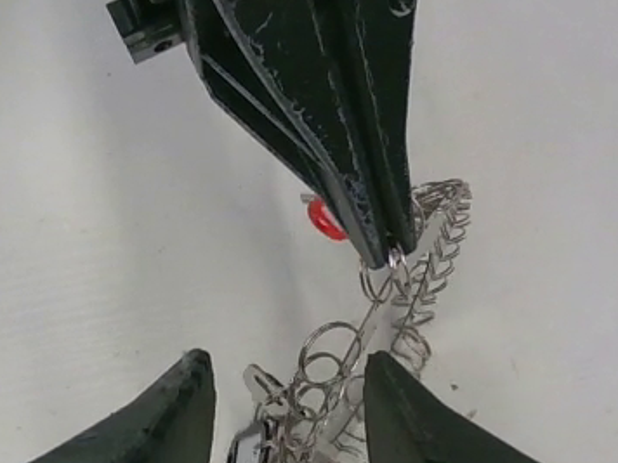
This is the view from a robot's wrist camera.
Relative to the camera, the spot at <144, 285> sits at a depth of 333 millimeters.
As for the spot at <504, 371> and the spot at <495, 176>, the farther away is the spot at <495, 176>.
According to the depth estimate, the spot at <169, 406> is 104 millimeters from the camera.
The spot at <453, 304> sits 361 millimeters from the camera.
